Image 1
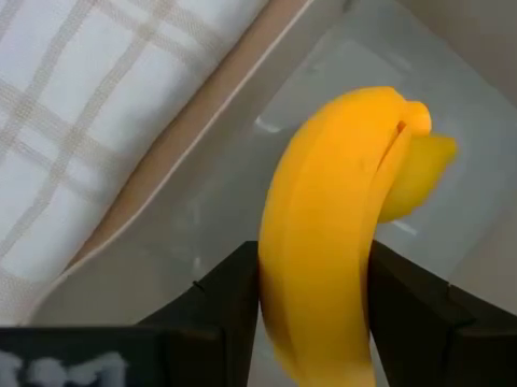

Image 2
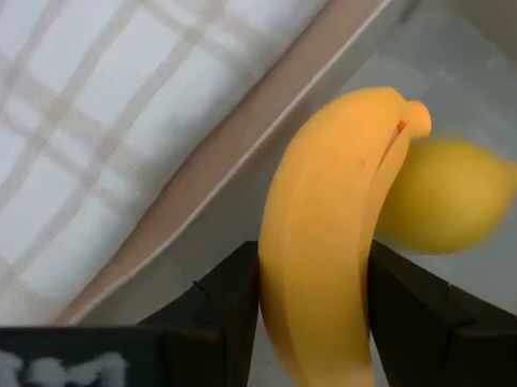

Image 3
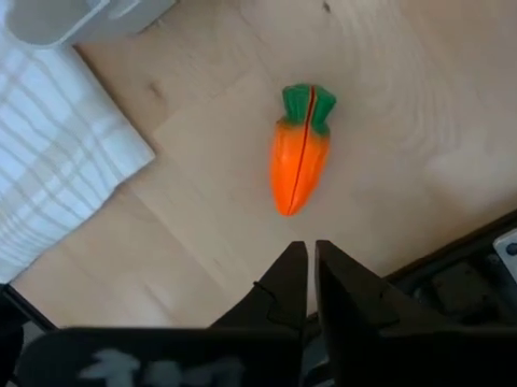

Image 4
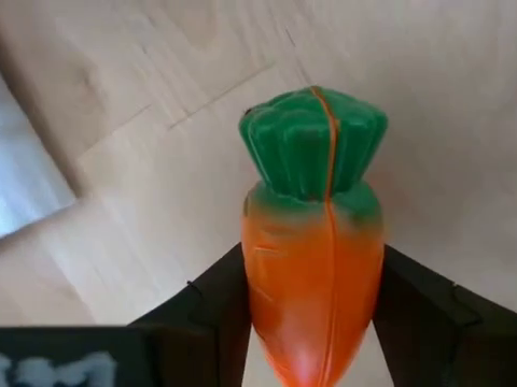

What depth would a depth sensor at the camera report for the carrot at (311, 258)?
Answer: 0.072 m
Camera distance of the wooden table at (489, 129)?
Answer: 0.089 m
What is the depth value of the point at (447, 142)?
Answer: 0.093 m
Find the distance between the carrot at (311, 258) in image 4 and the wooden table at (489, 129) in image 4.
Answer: 0.061 m
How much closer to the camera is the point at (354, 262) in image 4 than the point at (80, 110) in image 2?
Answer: 0.051 m
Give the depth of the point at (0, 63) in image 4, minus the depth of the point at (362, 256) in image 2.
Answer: 0.054 m
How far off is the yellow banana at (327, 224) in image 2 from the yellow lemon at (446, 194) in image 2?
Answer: 0.047 m
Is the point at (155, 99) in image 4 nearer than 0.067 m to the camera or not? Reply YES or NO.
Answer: NO
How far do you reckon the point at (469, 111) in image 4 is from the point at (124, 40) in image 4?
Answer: 0.108 m
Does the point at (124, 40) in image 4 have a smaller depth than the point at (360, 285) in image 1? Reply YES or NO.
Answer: NO
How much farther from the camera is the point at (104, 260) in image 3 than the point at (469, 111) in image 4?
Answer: 0.218 m
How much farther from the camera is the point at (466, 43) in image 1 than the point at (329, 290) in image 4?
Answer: 0.077 m
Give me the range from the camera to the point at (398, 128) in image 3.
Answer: 0.226 m
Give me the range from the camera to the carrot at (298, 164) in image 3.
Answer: 0.216 m
